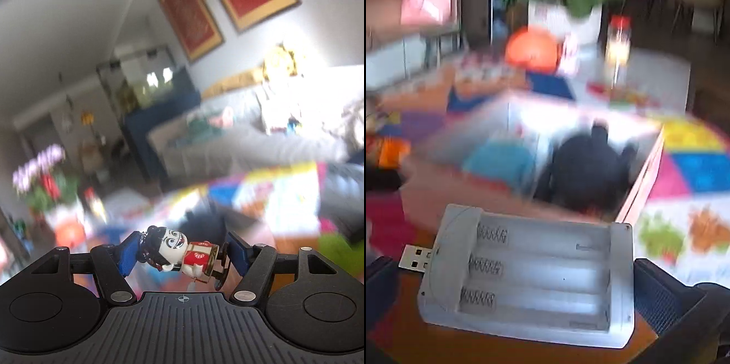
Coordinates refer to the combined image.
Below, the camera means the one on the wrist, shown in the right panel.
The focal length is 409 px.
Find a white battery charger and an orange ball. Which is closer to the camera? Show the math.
White battery charger: at (534, 278), depth ≈ 11.7 cm
Orange ball: at (532, 48), depth ≈ 103.9 cm
Comparison: 11.7 < 103.9
Answer: white battery charger
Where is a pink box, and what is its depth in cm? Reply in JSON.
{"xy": [452, 185], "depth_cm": 33.5}
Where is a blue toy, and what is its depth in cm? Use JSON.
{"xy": [501, 163], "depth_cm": 39.9}
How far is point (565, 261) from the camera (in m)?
0.119
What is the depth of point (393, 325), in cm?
27.8
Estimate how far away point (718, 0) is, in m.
3.304
